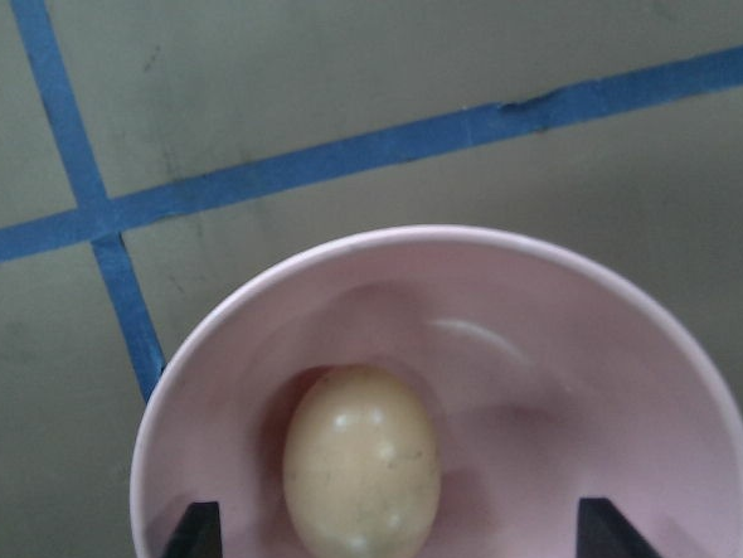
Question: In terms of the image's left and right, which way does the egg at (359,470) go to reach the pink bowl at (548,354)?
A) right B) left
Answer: A

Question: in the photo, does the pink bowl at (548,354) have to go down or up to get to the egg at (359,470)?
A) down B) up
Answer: A

